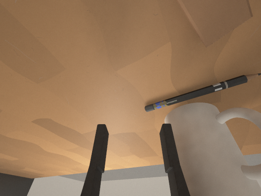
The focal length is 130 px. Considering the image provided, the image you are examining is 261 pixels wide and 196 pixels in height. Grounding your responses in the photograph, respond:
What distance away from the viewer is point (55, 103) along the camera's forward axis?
159mm

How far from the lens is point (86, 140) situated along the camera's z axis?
0.24m

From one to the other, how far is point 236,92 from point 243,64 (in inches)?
1.51

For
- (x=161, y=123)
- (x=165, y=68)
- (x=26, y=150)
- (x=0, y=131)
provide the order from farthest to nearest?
1. (x=26, y=150)
2. (x=0, y=131)
3. (x=161, y=123)
4. (x=165, y=68)

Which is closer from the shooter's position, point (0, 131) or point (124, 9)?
point (124, 9)

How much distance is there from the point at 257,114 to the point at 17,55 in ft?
0.69

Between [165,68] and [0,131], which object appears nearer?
[165,68]

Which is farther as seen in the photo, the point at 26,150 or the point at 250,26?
the point at 26,150

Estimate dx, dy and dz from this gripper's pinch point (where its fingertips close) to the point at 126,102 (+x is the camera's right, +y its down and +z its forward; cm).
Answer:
(-0.9, -2.5, 3.1)

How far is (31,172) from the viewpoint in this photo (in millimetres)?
463

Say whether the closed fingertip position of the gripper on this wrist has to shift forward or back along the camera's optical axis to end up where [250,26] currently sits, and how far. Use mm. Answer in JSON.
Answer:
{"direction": "back", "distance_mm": 34}

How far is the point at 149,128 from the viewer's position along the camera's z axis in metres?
0.20

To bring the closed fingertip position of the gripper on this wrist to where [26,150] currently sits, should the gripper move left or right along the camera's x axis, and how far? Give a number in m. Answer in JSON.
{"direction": "left", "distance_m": 0.238}

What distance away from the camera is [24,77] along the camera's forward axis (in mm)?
128

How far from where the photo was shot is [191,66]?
115 millimetres

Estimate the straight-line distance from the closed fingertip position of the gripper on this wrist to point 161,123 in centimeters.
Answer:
8.0

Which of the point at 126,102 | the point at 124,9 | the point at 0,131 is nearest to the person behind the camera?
the point at 124,9

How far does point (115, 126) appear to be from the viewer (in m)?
0.20

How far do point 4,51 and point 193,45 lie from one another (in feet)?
0.51

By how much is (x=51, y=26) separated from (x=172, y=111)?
0.15 metres

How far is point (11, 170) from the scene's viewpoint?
17.28 inches

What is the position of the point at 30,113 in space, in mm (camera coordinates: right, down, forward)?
(-138, 21, 176)

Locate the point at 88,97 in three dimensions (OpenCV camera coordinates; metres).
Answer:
(-0.049, 0.000, 0.150)

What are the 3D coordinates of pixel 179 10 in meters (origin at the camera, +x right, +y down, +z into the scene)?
(0.032, -0.057, 0.084)

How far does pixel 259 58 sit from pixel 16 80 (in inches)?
9.02

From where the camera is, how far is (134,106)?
0.527 feet

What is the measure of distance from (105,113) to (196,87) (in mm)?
115
